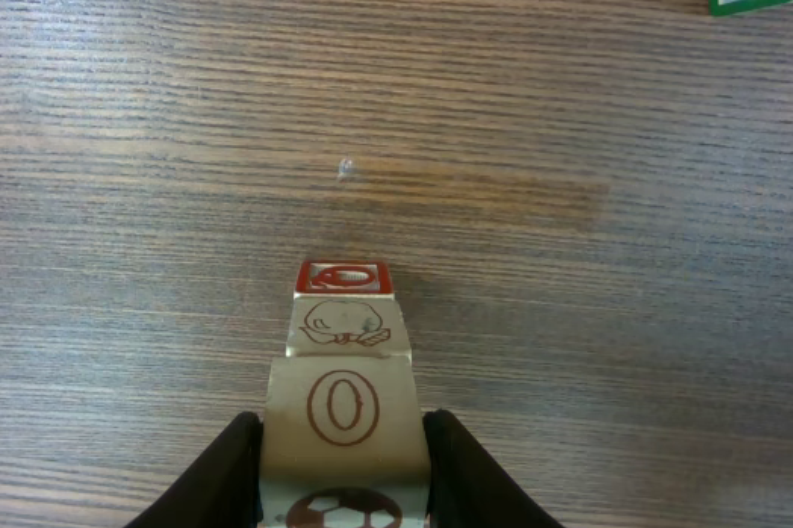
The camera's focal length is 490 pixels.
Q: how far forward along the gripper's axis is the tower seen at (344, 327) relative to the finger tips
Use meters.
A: 0.030 meters
